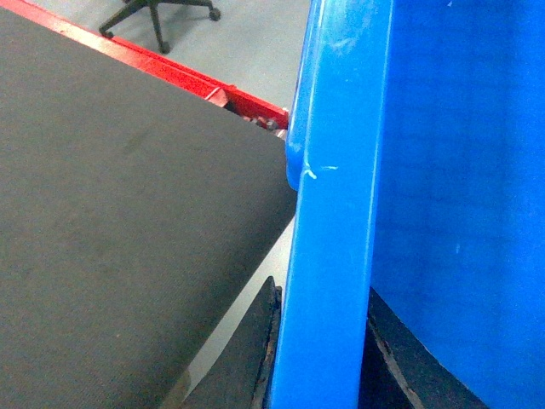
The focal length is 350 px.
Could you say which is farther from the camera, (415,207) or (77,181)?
(77,181)

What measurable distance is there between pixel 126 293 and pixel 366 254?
317 millimetres

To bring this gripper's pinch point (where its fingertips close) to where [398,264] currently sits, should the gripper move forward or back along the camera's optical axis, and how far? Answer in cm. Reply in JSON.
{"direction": "forward", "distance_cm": 12.0}

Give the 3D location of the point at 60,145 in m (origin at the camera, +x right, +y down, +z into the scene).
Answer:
(-0.284, -0.087, 0.443)

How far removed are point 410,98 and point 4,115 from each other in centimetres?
53.6

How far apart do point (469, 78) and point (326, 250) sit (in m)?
0.223

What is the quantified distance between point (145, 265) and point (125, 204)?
0.082 metres

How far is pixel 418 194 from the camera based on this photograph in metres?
0.227

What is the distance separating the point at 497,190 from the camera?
21.1 centimetres

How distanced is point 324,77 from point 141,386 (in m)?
0.310

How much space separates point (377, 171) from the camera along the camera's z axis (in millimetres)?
69

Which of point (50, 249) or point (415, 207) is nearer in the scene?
point (415, 207)

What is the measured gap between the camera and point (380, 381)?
0.233 feet

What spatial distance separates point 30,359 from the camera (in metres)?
0.306

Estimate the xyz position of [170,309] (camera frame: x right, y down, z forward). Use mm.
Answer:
(-102, 91, 320)

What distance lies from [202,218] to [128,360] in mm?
149

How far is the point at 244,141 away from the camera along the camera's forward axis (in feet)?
1.343

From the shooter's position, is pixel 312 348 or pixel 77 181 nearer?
pixel 312 348

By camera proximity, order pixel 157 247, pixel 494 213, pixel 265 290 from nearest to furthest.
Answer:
pixel 265 290 < pixel 494 213 < pixel 157 247

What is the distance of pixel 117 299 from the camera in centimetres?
32.4

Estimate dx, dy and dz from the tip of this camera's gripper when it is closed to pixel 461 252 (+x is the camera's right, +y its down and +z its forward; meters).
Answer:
(0.101, 0.002, 0.108)

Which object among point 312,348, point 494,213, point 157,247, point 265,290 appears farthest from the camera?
point 157,247

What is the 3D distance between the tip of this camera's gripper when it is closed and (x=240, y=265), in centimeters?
25.8

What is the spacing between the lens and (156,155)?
41.5 cm

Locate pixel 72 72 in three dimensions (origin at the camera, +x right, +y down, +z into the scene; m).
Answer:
(-0.312, -0.212, 0.515)

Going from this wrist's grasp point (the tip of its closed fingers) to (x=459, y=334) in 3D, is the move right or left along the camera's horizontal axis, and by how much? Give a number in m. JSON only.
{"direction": "right", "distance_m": 0.095}

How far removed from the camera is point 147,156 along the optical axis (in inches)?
16.41
